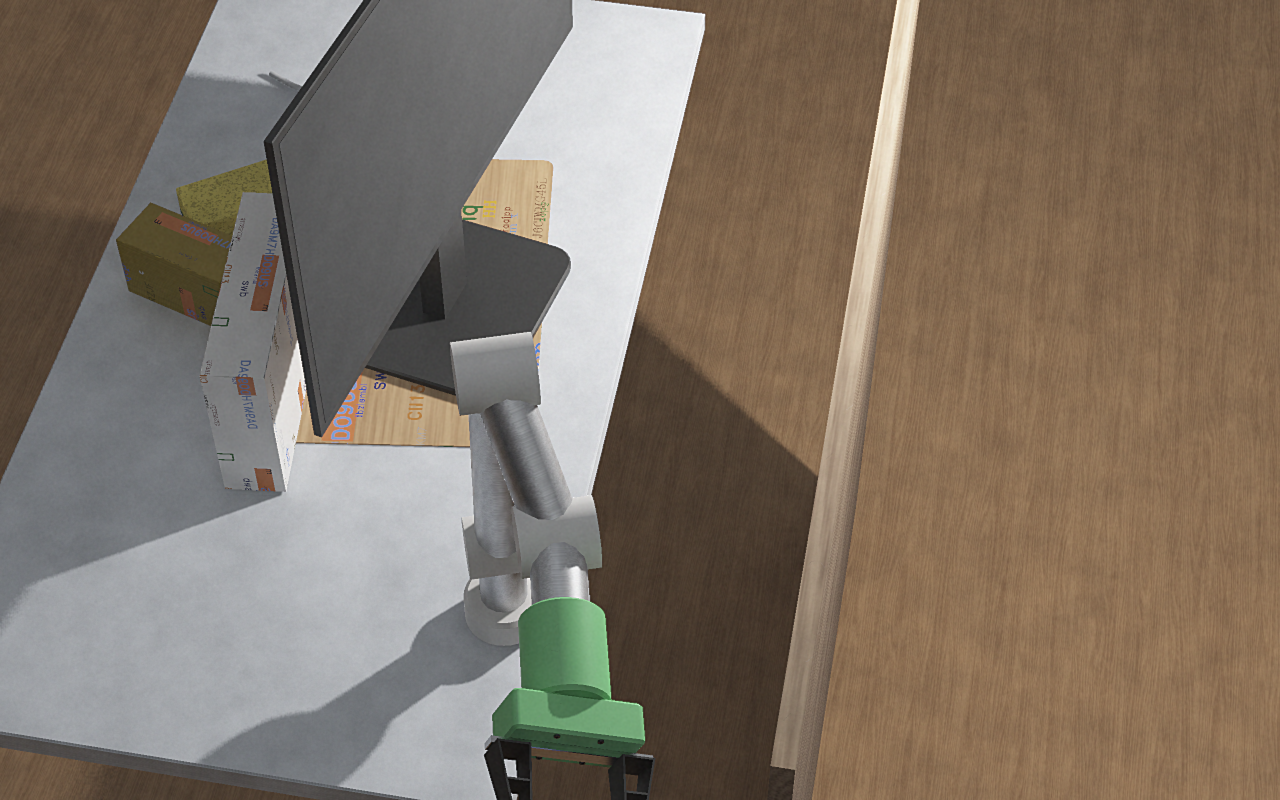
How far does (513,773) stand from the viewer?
201.2 cm

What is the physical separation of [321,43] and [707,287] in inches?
44.40

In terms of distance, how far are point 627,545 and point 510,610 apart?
122.3 centimetres

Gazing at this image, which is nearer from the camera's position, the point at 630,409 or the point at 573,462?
the point at 573,462

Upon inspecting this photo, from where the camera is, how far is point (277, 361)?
2132mm

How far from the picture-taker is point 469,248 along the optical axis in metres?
2.397

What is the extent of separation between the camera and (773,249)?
366.9 cm

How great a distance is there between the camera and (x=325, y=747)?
6.655 feet

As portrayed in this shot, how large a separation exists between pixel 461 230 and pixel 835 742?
1.103 meters

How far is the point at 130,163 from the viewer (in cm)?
378.9

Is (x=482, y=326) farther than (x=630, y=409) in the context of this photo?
No

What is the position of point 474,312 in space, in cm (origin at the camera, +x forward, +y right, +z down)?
(234.0, -16.9, -8.9)

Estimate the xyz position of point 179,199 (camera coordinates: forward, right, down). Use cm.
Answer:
(241.9, -48.6, -21.2)

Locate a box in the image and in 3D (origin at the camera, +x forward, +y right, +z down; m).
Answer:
(254, 357), at (2.090, -0.352, -0.039)

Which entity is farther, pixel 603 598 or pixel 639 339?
pixel 639 339

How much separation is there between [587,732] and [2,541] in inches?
30.85

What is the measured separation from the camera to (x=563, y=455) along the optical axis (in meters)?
2.238

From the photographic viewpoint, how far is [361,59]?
6.257 feet
